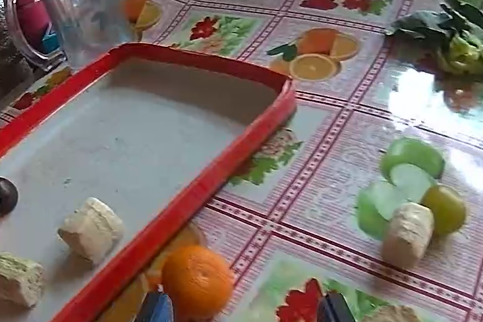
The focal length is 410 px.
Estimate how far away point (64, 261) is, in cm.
23.5
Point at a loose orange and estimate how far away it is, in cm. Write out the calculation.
Position in the image: (199, 280)
Endpoints: (174, 249), (215, 314)
Apparent size = sqrt((215 - 174)^2 + (314 - 249)^2) = 77 px
True size: about 3.6 cm
Depth = focal length * true size / apparent size = 410 * 3.6 / 77 = 19.2 cm
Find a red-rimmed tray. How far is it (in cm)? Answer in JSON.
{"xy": [252, 133], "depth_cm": 24.7}
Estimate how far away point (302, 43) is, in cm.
36.7
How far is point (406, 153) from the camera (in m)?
0.251
